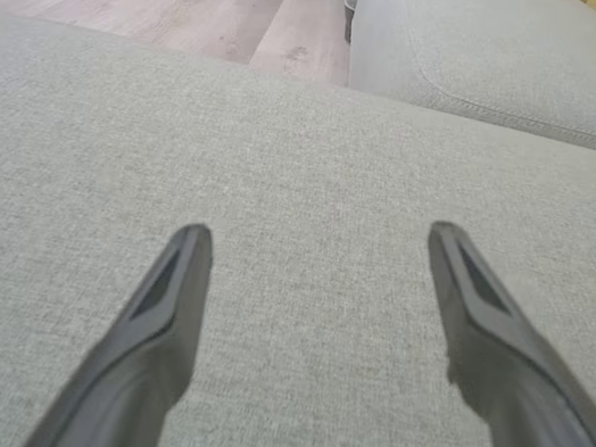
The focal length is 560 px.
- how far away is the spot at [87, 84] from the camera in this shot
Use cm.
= 35.2
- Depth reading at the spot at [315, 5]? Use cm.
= 210.4
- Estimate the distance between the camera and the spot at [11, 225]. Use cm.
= 23.1
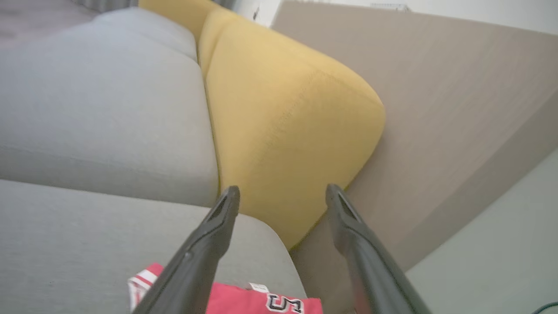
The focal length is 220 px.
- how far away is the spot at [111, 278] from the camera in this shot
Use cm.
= 22.0
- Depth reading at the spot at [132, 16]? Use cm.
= 115.6
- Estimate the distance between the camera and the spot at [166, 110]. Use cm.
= 57.0
